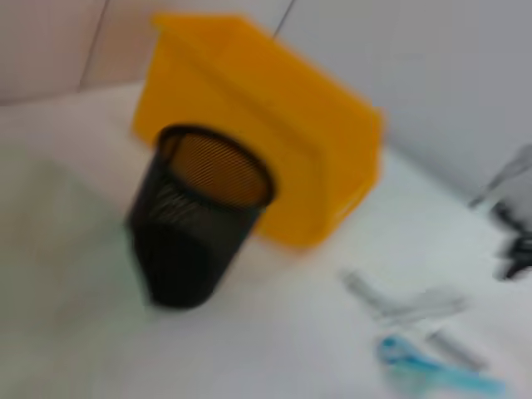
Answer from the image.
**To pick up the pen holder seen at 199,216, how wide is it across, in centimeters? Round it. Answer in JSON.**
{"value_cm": 8}

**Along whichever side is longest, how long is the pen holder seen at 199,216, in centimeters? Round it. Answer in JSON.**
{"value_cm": 11}

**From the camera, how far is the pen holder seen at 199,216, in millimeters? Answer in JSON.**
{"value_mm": 305}

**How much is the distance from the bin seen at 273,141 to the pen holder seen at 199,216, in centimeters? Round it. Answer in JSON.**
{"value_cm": 12}

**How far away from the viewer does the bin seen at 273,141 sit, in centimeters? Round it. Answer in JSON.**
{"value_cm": 40}

